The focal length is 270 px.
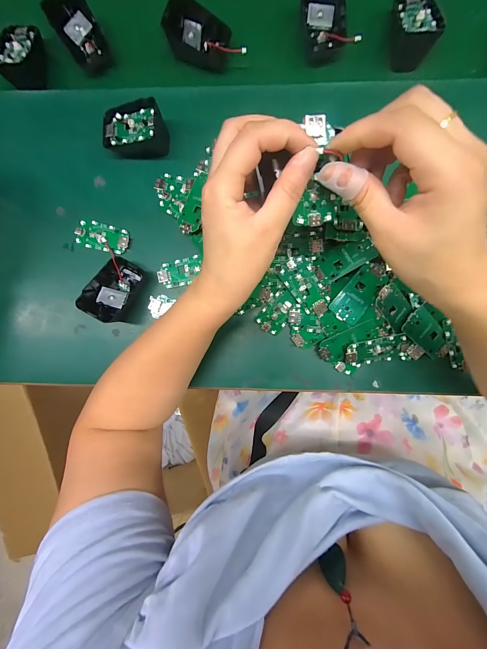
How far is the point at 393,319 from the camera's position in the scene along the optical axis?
272 mm

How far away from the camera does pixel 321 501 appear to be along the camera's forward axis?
0.594ft

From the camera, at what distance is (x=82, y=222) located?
0.31 metres

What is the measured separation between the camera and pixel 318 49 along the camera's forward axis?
306mm

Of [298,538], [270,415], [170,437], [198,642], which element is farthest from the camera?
[170,437]

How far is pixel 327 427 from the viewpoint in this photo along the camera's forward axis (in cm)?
32.5

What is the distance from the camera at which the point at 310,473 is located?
0.713 feet

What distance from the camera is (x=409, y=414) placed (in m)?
0.34

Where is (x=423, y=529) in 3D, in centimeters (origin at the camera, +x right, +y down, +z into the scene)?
(11.6, 13.3, 17.3)

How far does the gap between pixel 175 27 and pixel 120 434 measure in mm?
431

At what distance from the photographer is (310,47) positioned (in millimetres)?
308

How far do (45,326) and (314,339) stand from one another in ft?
1.04

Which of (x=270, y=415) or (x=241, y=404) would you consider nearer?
(x=270, y=415)

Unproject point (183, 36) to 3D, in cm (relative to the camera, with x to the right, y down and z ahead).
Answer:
(-6.8, -32.5, 30.0)

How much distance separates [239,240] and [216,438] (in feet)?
1.36

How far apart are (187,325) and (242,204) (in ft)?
0.32

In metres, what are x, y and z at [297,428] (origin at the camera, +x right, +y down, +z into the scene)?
(0.069, 0.131, 0.336)

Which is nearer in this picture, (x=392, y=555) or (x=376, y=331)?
(x=392, y=555)

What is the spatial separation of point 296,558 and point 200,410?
1.625 ft

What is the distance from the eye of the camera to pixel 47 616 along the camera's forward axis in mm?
141

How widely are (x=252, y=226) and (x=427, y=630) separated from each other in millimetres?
238

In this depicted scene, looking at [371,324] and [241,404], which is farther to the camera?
[241,404]

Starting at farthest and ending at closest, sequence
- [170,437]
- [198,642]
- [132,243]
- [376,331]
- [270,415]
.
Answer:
[170,437] > [270,415] > [132,243] > [376,331] > [198,642]
